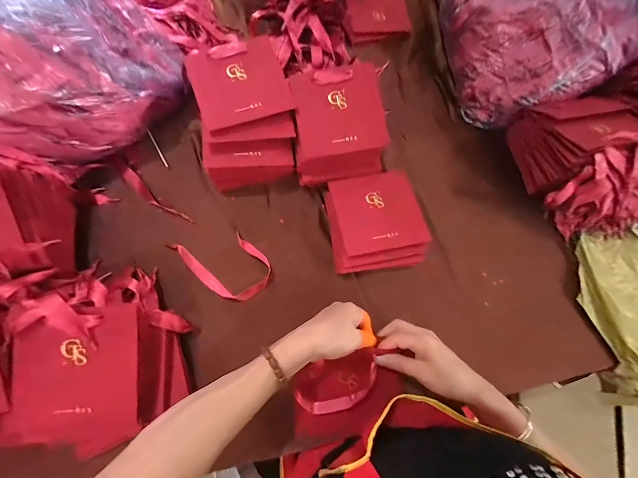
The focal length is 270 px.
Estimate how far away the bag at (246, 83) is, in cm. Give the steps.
Endpoints: (194, 95), (282, 70)
Actual size ≈ 14.2 cm
Apparent size = √((282 − 194)² + (95 − 70)²) = 91 px
Depth = focal length × actual size / apparent size = 270 × 14.2 / 91 = 42.1 cm
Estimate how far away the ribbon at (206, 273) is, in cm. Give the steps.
Endpoints: (168, 246), (271, 276)
Actual size ≈ 17.3 cm
Apparent size = √((271 − 168)² + (276 − 246)²) = 107 px
Depth = focal length × actual size / apparent size = 270 × 17.3 / 107 = 43.7 cm
